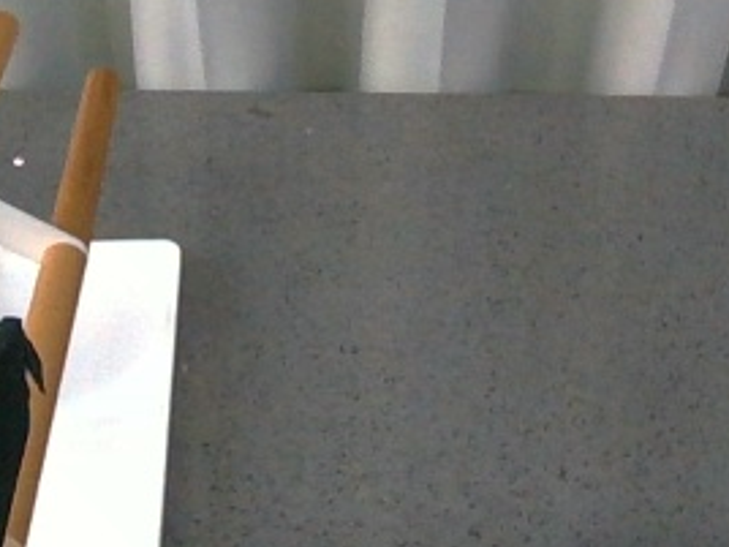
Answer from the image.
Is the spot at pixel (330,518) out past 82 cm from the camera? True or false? False
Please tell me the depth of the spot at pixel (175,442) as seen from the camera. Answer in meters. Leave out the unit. 0.453
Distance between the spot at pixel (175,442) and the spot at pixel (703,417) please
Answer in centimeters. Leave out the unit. 22.3
